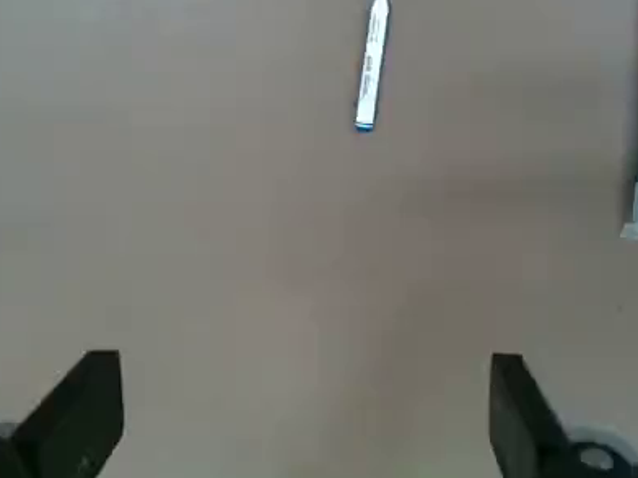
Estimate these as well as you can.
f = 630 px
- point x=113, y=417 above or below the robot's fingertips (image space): below
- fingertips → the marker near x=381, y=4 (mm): 444
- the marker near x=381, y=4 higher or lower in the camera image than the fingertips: higher
